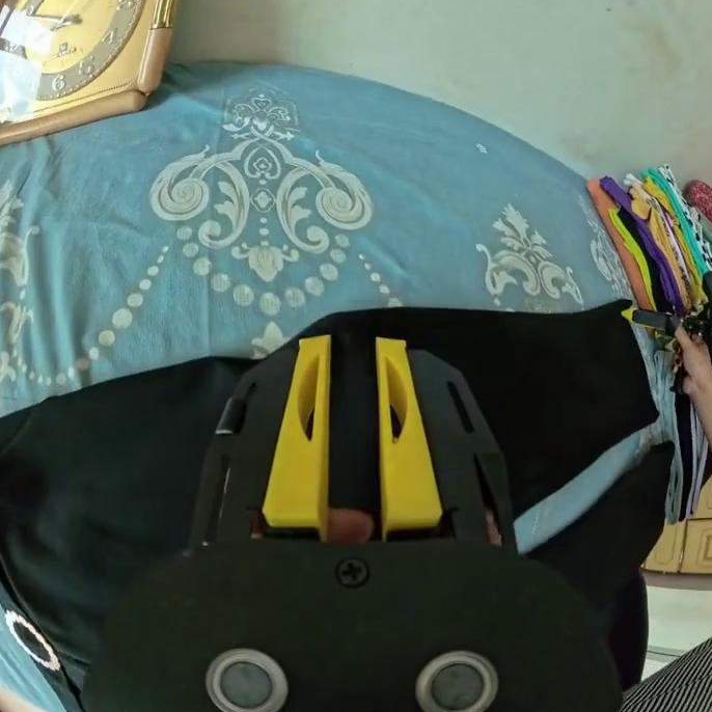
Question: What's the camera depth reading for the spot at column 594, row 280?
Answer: ~51.7 centimeters.

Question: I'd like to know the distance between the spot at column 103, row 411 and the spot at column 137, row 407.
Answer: ~3.4 centimeters.

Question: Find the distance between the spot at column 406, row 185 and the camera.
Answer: ~38.1 centimeters.

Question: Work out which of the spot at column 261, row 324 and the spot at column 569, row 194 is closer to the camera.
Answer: The spot at column 261, row 324.

